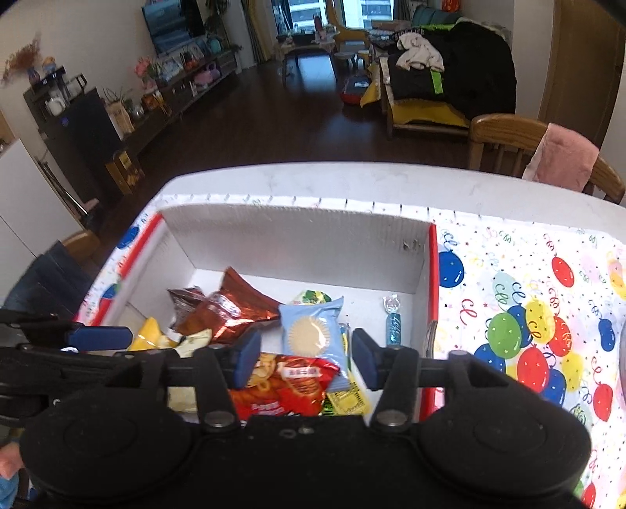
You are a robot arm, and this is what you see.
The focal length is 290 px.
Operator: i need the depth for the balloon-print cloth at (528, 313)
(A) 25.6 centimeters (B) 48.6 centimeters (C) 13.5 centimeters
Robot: (A)
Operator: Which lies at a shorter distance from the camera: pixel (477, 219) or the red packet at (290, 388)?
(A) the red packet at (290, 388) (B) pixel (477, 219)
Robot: (A)
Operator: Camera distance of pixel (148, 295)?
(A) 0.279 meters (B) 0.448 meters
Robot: (A)
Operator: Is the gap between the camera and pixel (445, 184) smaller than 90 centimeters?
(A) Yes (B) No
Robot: (A)
